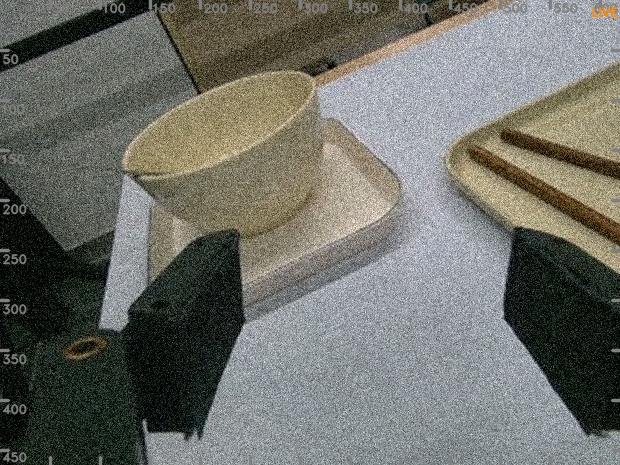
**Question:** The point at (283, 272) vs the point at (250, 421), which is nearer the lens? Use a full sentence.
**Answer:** Comparing the point at (283, 272) with the point at (250, 421), the nearer to the camera is the point at (250, 421).

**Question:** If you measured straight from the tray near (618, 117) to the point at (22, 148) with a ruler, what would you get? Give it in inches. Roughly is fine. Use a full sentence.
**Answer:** The point at (22, 148) lies at a distance from the tray near (618, 117) of about 59 in.

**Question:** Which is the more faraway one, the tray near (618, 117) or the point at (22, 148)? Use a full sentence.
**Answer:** Between the tray near (618, 117) and the point at (22, 148), the greater distance from the camera belongs to the point at (22, 148).

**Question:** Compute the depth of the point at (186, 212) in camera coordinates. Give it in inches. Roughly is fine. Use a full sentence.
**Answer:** The camera sees the point at (186, 212) at a depth of 9 in.

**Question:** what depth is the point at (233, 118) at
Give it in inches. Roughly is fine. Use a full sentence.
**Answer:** The depth of the point at (233, 118) is 12 in.

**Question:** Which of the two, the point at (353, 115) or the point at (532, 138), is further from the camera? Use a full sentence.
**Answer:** In terms of distance to the camera, between the point at (353, 115) and the point at (532, 138) the larger belongs to the point at (353, 115).

